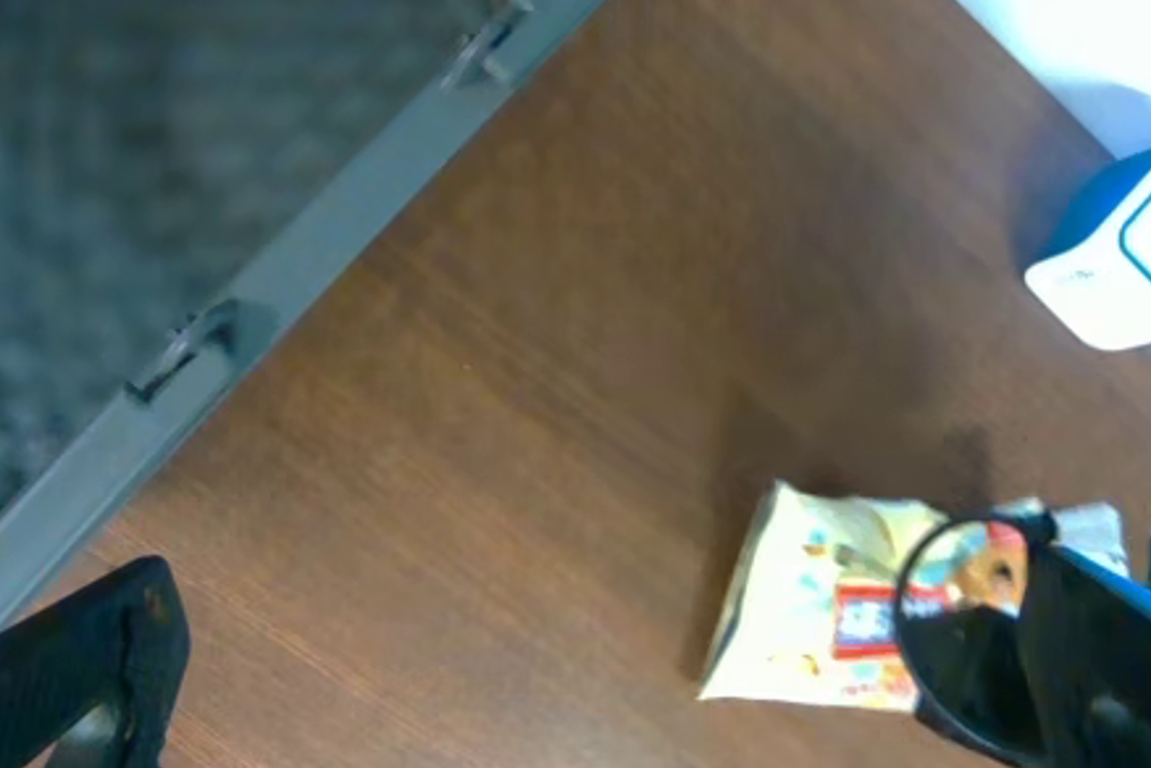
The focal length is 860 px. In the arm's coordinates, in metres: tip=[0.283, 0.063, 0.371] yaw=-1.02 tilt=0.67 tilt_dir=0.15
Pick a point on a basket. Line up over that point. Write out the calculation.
Basket: at (148, 38)
Where the gripper would land: (393, 467)
Offset right in the image ≈ -0.133 m
Offset up in the image ≈ 0.214 m
Image right, in the arm's axes = (cos(yaw), sin(yaw)) = (cos(-1.02), sin(-1.02)) = (0.523, -0.852)
Image up, in the arm's axes = (-sin(yaw), cos(yaw)) = (0.852, 0.523)
Move = offset right × image right + offset up × image up = -0.133 × (0.523, -0.852) + 0.214 × (0.852, 0.523) = (0.113, 0.225) m
Target = tip + move = (0.283, 0.063) + (0.113, 0.225) = (0.396, 0.288) m
Length of the move = √(0.113² + 0.225²) = 0.252 m
Lined up to begin with (within 0.02 m)? 0.252 ≥ 0.02, so no
